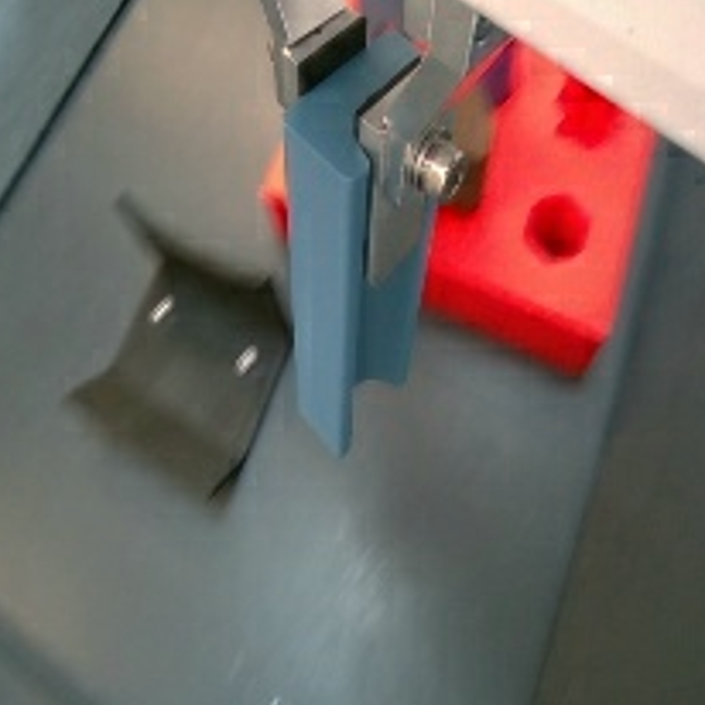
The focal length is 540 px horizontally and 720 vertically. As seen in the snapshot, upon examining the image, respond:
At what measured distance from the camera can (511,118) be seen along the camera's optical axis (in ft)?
1.18

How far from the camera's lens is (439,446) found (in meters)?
0.35

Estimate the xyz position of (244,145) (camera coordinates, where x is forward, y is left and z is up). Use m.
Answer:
(0.440, 0.091, 0.131)

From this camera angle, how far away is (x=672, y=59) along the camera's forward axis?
0.06 m

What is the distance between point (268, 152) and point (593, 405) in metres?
0.28

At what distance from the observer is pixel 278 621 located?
336mm

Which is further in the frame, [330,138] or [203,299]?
[203,299]

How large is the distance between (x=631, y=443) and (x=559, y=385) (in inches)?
2.02

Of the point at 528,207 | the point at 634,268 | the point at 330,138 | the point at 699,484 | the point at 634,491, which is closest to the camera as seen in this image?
the point at 330,138

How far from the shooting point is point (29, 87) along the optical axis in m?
0.45

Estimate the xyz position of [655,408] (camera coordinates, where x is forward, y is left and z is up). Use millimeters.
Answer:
(321, -178, -25)

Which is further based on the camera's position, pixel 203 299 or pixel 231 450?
pixel 203 299

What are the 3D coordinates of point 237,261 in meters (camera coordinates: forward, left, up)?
(0.410, 0.089, 0.053)

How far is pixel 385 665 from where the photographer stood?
0.32 metres

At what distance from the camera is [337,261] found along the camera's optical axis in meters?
0.14

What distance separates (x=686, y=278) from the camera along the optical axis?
1.119 feet

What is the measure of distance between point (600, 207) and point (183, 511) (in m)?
0.31

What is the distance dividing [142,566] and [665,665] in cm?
30.3

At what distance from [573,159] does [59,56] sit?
0.44 metres

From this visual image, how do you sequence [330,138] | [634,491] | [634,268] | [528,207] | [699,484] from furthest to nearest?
[634,268] → [528,207] → [634,491] → [699,484] → [330,138]

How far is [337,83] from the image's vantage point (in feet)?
0.42

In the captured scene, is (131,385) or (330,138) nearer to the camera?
(330,138)

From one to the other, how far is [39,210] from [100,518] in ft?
0.71
